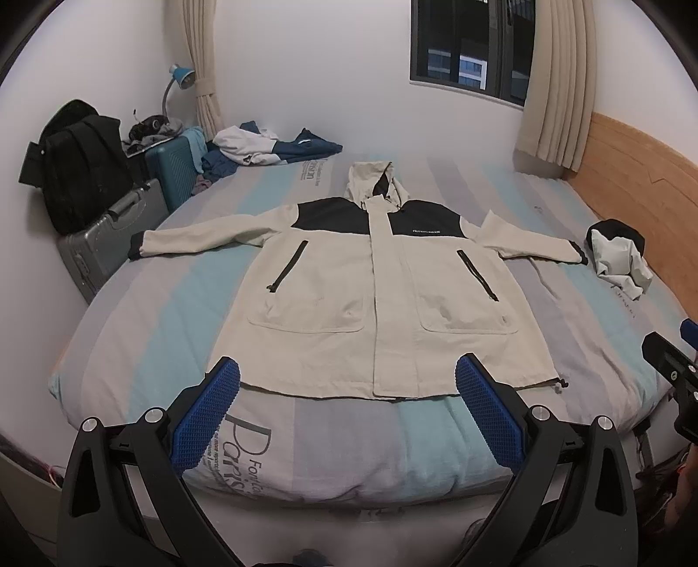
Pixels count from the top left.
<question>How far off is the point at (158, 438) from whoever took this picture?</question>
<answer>It's about 0.05 m away.</answer>
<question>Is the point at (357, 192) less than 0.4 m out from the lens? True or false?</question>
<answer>false</answer>
